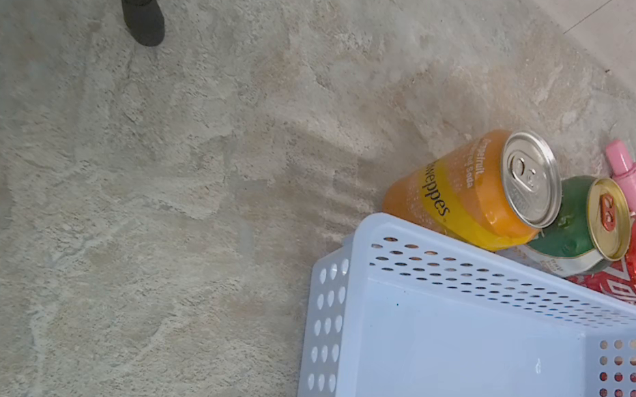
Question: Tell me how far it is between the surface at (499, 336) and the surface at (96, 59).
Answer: 31.4 cm.

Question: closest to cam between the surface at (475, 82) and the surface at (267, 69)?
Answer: The surface at (267, 69).

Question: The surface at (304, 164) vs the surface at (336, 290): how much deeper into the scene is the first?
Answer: 6.2 cm.

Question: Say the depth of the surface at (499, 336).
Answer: 34.8 cm.

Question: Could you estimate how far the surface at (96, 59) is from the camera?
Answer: 27.9 cm.

